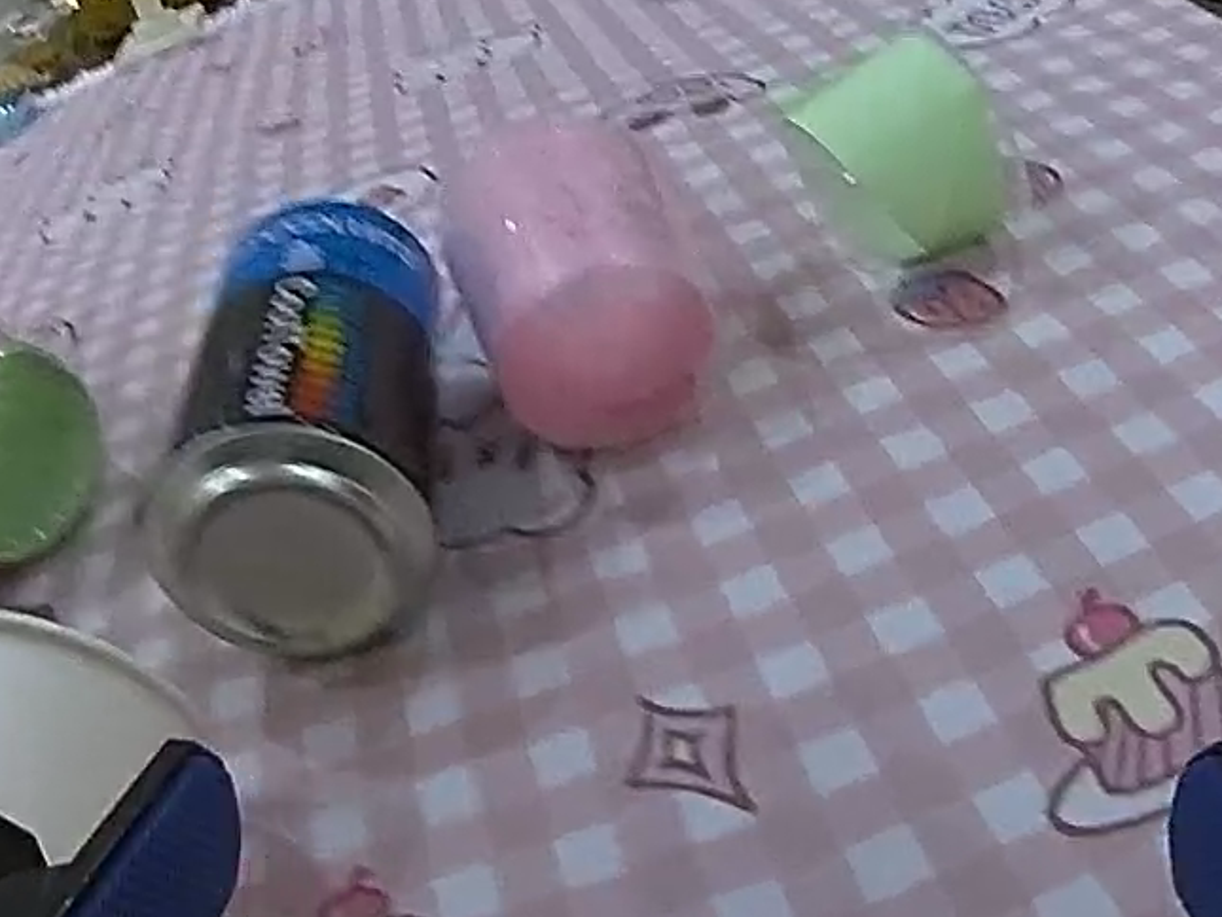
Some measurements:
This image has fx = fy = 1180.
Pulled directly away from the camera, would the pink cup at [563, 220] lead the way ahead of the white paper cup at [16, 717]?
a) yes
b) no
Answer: a
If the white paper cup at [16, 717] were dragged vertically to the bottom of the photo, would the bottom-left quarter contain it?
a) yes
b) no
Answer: a
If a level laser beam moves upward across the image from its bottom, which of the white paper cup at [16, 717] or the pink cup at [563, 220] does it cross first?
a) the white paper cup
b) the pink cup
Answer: a
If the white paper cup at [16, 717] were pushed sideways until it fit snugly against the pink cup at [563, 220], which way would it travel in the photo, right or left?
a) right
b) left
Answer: a
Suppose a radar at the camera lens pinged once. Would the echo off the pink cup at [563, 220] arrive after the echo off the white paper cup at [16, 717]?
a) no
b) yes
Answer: b
